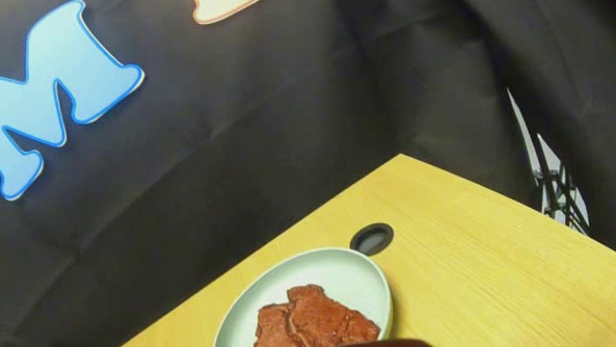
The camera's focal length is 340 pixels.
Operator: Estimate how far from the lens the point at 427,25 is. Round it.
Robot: Around 56 cm.
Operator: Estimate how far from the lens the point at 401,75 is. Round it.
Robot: Around 60 cm.
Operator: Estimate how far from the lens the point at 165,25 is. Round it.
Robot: Around 50 cm.
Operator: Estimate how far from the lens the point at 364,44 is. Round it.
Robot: Around 60 cm.
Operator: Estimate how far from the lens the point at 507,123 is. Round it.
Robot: Around 58 cm.
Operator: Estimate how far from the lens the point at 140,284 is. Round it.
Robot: Around 55 cm.
